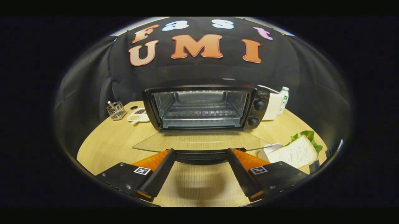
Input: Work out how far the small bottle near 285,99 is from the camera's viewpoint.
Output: 0.408 metres
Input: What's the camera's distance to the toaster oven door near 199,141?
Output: 0.330 metres
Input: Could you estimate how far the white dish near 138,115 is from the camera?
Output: 0.534 metres
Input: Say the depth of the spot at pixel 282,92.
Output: 0.405 metres
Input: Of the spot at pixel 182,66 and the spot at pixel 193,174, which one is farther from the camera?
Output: the spot at pixel 182,66
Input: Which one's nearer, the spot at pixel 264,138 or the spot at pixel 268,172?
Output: the spot at pixel 268,172
